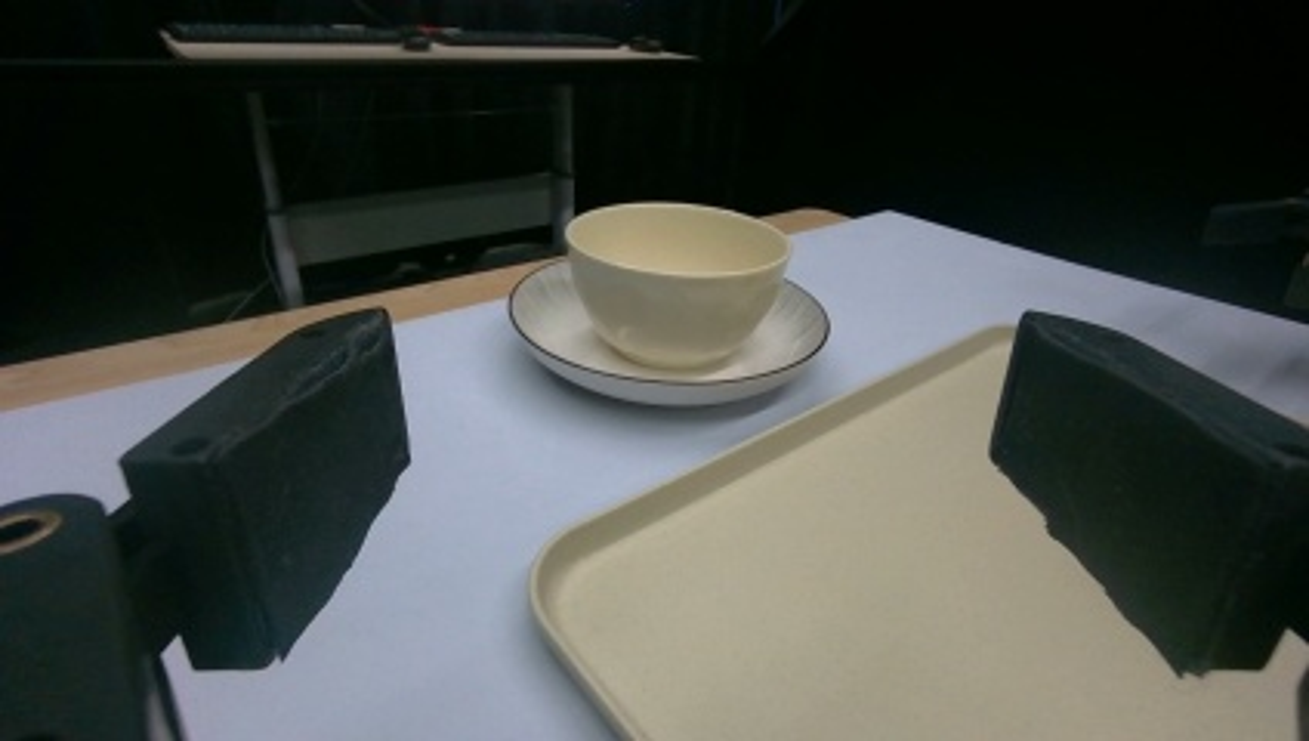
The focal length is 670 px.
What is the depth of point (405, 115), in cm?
179.3
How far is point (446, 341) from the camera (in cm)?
40.2
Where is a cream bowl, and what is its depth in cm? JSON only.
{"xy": [674, 297], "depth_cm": 31.8}
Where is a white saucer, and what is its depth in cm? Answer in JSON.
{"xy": [547, 316], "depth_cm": 40.4}
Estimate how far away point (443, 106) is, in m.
1.837
